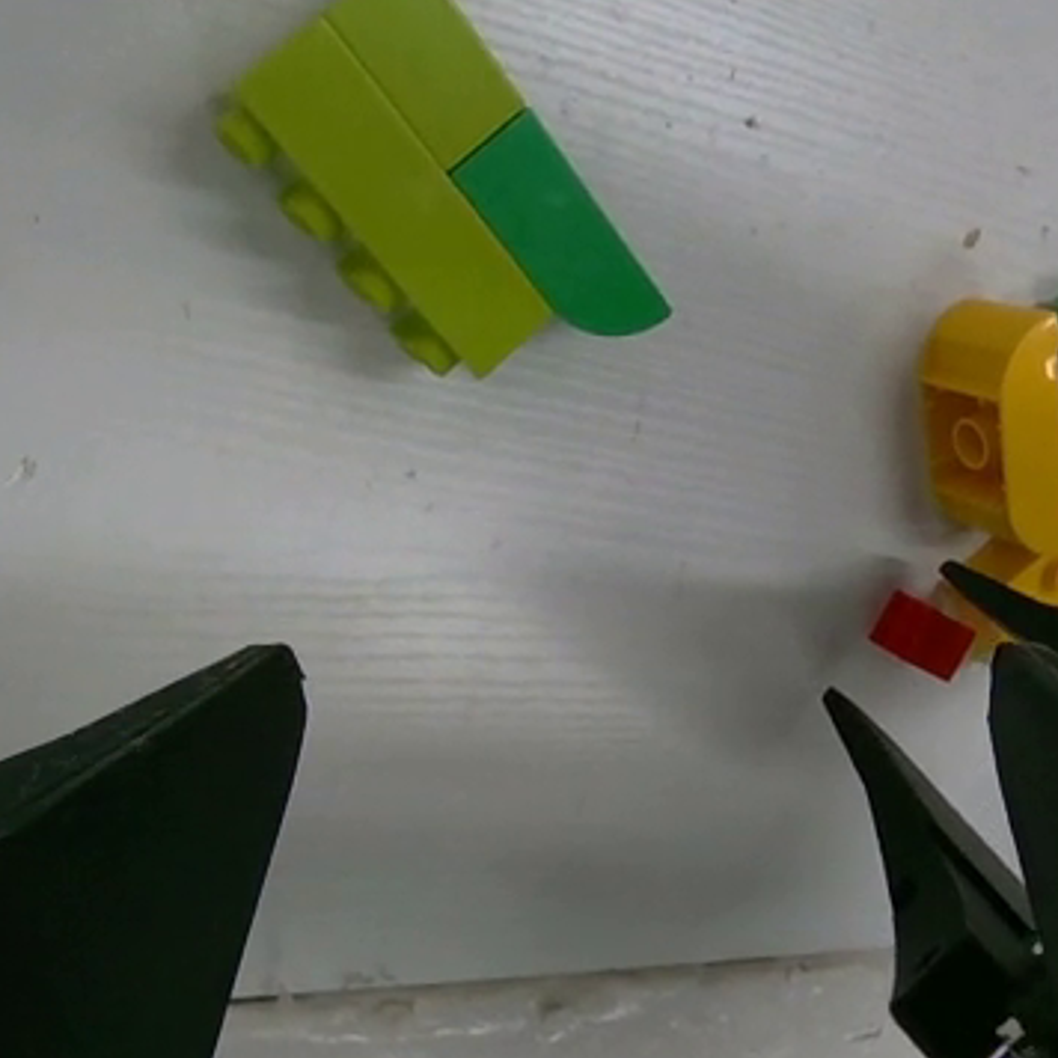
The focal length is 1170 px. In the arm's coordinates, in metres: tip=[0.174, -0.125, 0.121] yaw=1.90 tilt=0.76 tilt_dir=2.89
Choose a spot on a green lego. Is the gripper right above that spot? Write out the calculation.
Green lego: at (518, 182)
Spot straight below the gripper: (410, 494)
Error right in the image ~ 0.015 m
Error up in the image ~ 0.062 m
Image right, in the arm's axes = (cos(yaw), sin(yaw)) = (cos(1.90), sin(1.90)) = (-0.323, 0.946)
Image up, in the arm's axes = (-sin(yaw), cos(yaw)) = (-0.946, -0.323)
Move = error right * image right + error up * image up = 0.015 * (-0.323, 0.946) + 0.062 * (-0.946, -0.323) = (-0.063, -0.006) m
Target = tip + move = (0.174, -0.125) + (-0.063, -0.006) = (0.111, -0.131) m
Length of the move = sqrt((-0.063)**2 + (-0.006)**2) = 0.063 m
Lined up (within 0.02 m)? 0.063 >= 0.02, so no
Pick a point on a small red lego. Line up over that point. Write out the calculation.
Small red lego: at (916, 631)
Spot straight below the gripper: (410, 494)
Error right in the image ~ 0.127 m
Error up in the image ~ -0.050 m
Image right, in the arm's axes = (cos(yaw), sin(yaw)) = (cos(1.90), sin(1.90)) = (-0.323, 0.946)
Image up, in the arm's axes = (-sin(yaw), cos(yaw)) = (-0.946, -0.323)
Move = error right * image right + error up * image up = 0.127 * (-0.323, 0.946) + (-0.050) * (-0.946, -0.323) = (0.006, 0.136) m
Target = tip + move = (0.174, -0.125) + (0.006, 0.136) = (0.180, 0.011) m
Length of the move = sqrt(0.006**2 + 0.136**2) = 0.136 m
Lined up before moving (within 0.02 m)? 0.136 >= 0.02, so no
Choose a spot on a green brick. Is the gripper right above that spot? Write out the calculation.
Green brick: at (399, 22)
Spot straight below the gripper: (410, 494)
Error right in the image ~ -0.005 m
Error up in the image ~ 0.087 m
Image right, in the arm's axes = (cos(yaw), sin(yaw)) = (cos(1.90), sin(1.90)) = (-0.323, 0.946)
Image up, in the arm's axes = (-sin(yaw), cos(yaw)) = (-0.946, -0.323)
Move = error right * image right + error up * image up = -0.005 * (-0.323, 0.946) + 0.087 * (-0.946, -0.323) = (-0.081, -0.033) m
Target = tip + move = (0.174, -0.125) + (-0.081, -0.033) = (0.093, -0.158) m
Length of the move = sqrt((-0.081)**2 + (-0.033)**2) = 0.087 m
Lined up (within 0.02 m)? 0.087 >= 0.02, so no
